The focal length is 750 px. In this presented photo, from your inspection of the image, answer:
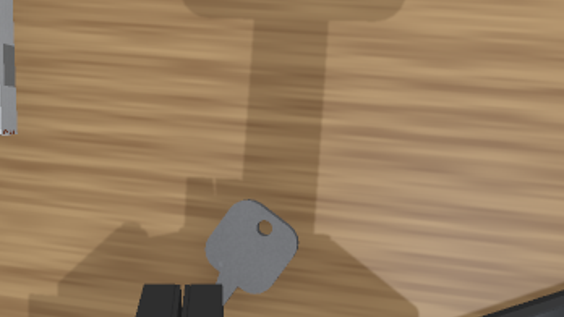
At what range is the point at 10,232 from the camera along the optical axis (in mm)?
203

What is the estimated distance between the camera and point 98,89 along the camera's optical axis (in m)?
0.199

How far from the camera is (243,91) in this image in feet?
0.634

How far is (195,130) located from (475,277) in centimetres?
7.9

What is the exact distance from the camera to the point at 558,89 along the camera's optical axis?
0.598ft

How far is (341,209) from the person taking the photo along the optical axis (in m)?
0.190

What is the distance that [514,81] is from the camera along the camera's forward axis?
0.184m

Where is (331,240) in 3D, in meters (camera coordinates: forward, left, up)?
(0.191, -0.012, -0.020)

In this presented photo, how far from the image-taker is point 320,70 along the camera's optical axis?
0.624 feet

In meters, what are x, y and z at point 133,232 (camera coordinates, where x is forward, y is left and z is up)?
(0.198, 0.039, -0.020)

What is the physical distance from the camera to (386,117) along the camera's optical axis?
188mm

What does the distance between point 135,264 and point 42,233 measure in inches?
1.08

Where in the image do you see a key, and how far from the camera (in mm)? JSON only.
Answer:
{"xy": [250, 248], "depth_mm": 190}
